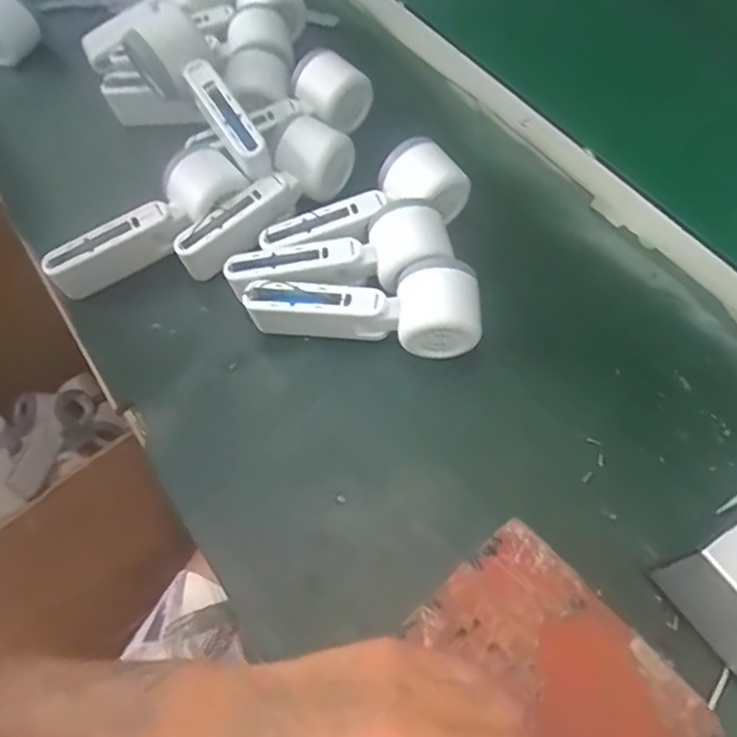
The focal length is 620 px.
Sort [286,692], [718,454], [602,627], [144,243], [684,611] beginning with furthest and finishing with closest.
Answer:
1. [144,243]
2. [718,454]
3. [684,611]
4. [602,627]
5. [286,692]

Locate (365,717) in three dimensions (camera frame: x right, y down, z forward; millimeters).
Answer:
(-1, 139, 245)

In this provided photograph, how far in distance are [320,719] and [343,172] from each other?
0.405 meters

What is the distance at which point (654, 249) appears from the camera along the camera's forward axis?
482 millimetres

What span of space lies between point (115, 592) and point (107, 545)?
0.061 meters

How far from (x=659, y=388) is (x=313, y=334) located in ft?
0.822

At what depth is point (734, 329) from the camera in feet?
1.475

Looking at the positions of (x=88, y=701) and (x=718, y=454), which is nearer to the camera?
(x=88, y=701)

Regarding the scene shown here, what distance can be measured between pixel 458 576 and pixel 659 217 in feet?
1.118

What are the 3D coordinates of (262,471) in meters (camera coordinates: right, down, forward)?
(-0.081, 0.079, 0.472)

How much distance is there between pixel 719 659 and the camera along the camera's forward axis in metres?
0.357

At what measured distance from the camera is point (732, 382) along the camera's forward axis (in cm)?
43.5

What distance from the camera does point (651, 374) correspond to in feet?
1.448

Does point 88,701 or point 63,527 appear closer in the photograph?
point 88,701

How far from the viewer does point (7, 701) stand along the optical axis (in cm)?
28.0

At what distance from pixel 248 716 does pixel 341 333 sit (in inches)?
9.99

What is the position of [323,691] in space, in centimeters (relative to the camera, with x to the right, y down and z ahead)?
(-1.9, 13.6, 26.0)

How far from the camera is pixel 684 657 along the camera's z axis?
1.188ft

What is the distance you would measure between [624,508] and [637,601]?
0.187 feet

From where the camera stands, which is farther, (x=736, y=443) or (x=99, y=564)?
(x=99, y=564)

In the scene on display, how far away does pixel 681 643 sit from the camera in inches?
14.37

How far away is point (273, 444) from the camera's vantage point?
470 mm

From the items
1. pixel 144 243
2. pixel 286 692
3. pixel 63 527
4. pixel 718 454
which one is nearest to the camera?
pixel 286 692
